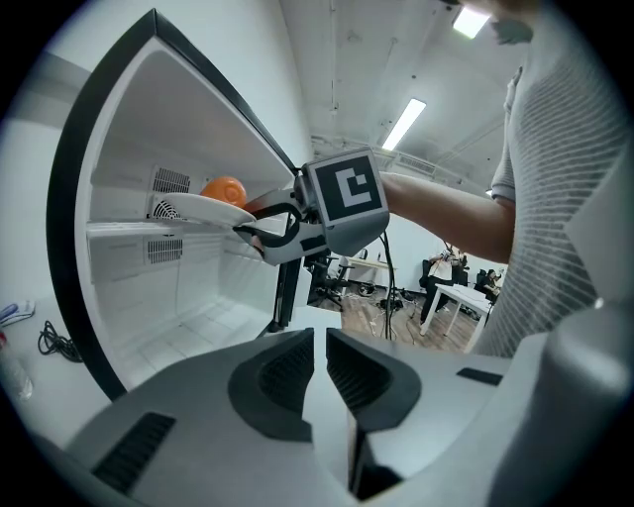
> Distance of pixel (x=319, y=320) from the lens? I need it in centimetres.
I'd estimate 55.9 cm.
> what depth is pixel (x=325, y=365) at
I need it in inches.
I'd say 13.4 in.
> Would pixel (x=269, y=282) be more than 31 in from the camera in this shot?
no
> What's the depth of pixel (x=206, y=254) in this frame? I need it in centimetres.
Somewhere near 37.3 cm.
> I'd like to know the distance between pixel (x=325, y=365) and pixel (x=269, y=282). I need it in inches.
Best guess: 10.7 in.
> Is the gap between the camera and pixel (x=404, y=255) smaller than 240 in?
yes
